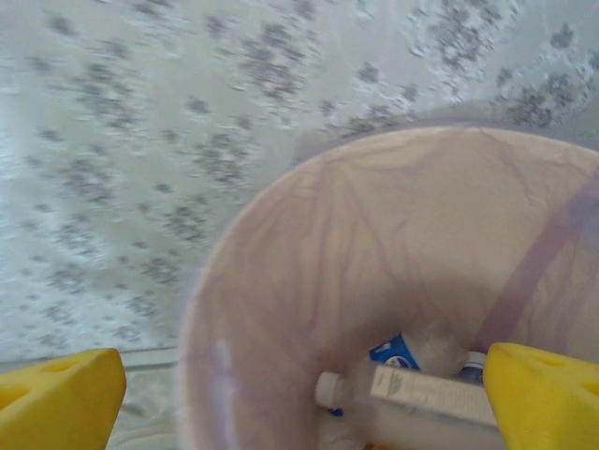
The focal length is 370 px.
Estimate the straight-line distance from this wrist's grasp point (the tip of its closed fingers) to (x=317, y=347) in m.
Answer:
0.285

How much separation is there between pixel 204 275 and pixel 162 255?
19.2 centimetres

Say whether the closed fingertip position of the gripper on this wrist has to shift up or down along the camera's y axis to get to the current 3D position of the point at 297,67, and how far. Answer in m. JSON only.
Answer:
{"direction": "up", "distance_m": 0.135}

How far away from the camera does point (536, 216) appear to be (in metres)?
0.254

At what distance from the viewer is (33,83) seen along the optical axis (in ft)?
0.777

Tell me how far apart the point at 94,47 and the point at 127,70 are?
21mm

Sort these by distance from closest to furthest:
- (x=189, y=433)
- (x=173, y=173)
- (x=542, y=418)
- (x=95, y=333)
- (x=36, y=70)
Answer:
1. (x=542, y=418)
2. (x=189, y=433)
3. (x=36, y=70)
4. (x=173, y=173)
5. (x=95, y=333)

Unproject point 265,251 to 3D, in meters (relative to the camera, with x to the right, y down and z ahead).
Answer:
(-0.024, 0.018, 0.251)

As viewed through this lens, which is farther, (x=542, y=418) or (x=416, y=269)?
(x=416, y=269)

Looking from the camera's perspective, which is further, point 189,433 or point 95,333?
point 95,333

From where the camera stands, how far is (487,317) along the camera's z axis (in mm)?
353

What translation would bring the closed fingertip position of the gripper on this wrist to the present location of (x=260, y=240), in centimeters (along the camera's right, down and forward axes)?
(-2.8, -2.5, 15.0)

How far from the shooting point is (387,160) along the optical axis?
0.859 feet

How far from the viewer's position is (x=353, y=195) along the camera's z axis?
28.0cm

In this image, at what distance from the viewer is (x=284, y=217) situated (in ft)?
0.833

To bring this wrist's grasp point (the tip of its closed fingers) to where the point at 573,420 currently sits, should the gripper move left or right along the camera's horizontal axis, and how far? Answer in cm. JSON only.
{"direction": "right", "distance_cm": 4.8}

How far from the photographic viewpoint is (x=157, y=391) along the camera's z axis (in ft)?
1.560

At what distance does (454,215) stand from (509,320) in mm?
117

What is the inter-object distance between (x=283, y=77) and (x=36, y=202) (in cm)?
24.5

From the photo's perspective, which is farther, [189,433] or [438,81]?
[438,81]

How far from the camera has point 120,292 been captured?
42.3cm

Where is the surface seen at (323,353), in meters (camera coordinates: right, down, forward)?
(0.023, 0.131, 0.374)

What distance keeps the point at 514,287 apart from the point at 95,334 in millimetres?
511

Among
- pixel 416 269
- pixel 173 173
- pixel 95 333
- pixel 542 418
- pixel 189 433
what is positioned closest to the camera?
pixel 542 418

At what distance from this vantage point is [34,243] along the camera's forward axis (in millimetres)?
356

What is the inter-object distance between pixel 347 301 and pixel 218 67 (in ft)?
0.785

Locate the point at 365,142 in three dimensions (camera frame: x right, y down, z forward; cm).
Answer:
(4.5, -5.7, 25.3)
